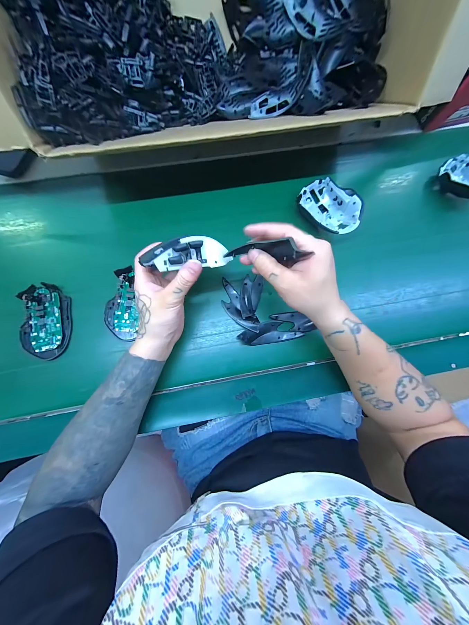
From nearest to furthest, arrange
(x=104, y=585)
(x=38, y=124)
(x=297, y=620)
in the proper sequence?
(x=297, y=620), (x=104, y=585), (x=38, y=124)

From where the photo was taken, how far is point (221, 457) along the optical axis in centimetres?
39.7

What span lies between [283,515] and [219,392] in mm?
157

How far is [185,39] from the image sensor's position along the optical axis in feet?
1.08

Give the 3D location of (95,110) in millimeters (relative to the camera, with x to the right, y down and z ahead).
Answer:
(-177, -257, 264)

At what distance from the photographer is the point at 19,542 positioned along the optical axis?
0.20 meters

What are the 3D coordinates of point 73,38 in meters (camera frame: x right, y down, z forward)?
(-0.196, -0.333, 0.252)

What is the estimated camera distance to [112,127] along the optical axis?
0.885ft

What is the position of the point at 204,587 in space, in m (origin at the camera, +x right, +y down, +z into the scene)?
(-0.024, 0.221, 0.167)

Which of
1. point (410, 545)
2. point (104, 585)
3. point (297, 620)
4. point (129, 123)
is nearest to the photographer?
point (297, 620)

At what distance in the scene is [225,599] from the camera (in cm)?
16.1

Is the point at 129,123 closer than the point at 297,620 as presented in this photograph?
No

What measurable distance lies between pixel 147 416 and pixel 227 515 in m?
0.16

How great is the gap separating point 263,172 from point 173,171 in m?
0.29

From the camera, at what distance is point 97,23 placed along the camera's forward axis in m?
0.26

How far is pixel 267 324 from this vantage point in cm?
33.6

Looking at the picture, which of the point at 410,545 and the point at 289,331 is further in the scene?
the point at 289,331

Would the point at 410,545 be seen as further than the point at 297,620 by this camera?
Yes

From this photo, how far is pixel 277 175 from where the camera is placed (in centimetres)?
70.0

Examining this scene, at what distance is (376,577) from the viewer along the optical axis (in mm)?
155

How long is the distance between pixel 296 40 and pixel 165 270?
0.40 m

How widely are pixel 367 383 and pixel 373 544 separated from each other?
0.15 meters

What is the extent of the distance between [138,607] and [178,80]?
0.62 meters
